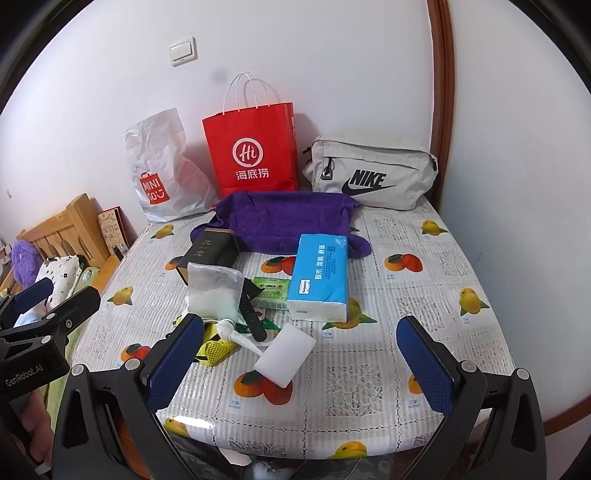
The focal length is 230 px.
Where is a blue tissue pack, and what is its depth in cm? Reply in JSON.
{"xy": [317, 294], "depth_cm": 32.7}
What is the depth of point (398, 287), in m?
0.391
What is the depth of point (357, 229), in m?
0.528
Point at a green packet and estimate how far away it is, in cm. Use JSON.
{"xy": [273, 297], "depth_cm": 36.3}
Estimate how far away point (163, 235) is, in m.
0.577
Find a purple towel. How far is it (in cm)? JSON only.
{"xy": [267, 222], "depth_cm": 56.6}
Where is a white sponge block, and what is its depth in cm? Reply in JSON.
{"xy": [286, 354], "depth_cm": 27.8}
